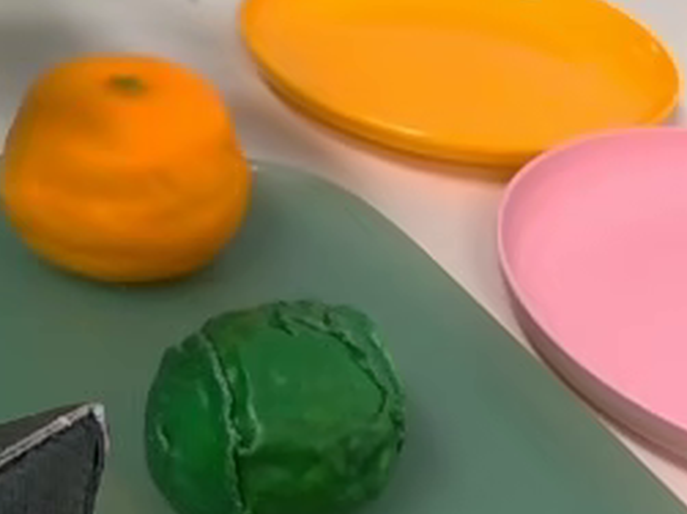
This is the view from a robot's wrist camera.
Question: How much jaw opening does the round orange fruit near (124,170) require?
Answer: 7.3 cm

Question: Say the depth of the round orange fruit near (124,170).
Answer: 30.5 cm

